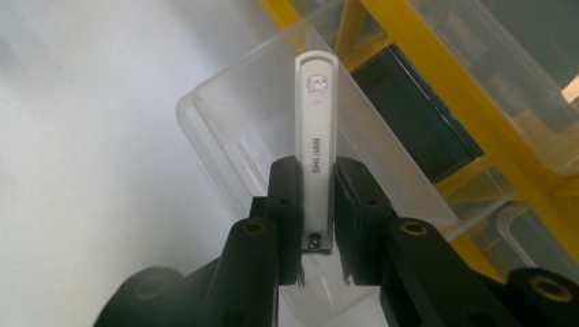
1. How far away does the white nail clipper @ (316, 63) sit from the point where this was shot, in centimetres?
It's 8.5 centimetres away.
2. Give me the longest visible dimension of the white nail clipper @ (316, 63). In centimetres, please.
I'd guess 5.9 centimetres.
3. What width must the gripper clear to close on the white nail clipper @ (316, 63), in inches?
That'd be about 0.4 inches.
